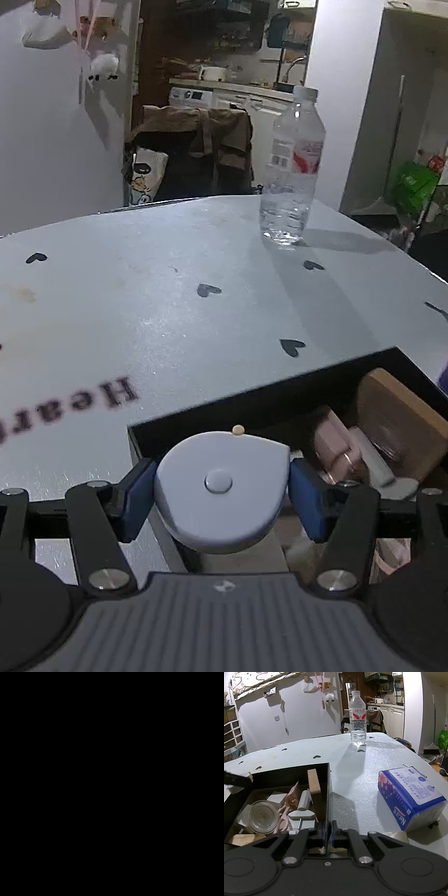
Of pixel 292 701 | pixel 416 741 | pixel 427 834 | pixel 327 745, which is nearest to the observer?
pixel 427 834

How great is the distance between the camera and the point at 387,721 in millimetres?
2085

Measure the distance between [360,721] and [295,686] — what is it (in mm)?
1016

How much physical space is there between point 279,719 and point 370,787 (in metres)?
1.284

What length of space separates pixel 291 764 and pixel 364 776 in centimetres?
24.5

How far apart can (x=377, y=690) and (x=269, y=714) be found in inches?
116.73

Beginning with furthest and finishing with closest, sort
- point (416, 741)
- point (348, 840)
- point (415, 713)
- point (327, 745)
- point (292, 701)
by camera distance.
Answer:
point (416, 741), point (415, 713), point (292, 701), point (327, 745), point (348, 840)

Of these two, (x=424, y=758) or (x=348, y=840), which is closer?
(x=348, y=840)

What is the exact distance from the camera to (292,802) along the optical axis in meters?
0.216

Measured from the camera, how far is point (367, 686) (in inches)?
100.90

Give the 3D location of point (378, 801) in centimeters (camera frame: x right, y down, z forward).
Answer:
(8.2, 3.3, 23.8)

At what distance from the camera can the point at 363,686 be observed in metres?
2.574

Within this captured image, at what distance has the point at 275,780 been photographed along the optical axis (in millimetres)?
251

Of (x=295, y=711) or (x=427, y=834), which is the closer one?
(x=427, y=834)

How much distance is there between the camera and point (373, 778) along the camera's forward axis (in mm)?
302

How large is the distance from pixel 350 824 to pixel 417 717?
1.793 metres

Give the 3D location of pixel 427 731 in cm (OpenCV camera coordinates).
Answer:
(120.8, -71.2, 126.2)

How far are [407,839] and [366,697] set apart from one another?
11.433 ft

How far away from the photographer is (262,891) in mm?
28

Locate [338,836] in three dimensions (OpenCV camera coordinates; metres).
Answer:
(0.002, 0.038, 0.088)

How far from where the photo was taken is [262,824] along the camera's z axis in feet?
0.570

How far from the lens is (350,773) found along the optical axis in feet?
1.065
